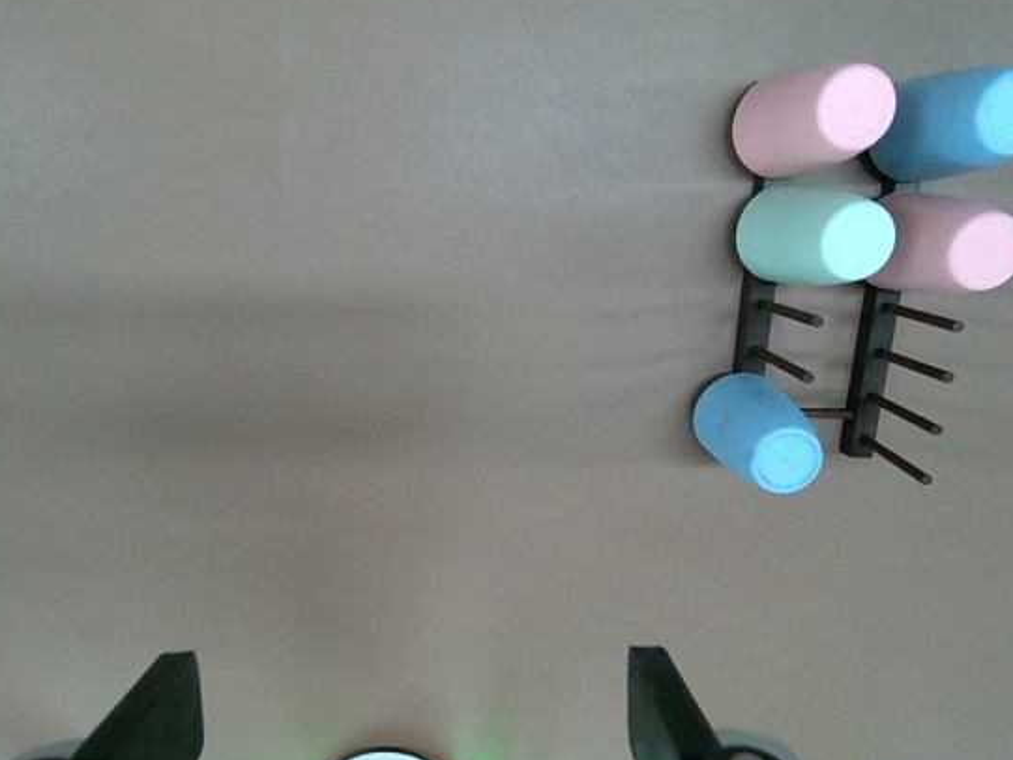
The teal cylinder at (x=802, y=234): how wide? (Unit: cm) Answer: Roughly 6.8 centimetres.
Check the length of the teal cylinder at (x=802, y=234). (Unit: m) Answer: I'd guess 0.121 metres.
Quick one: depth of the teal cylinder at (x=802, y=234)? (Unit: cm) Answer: 50.6 centimetres, roughly.
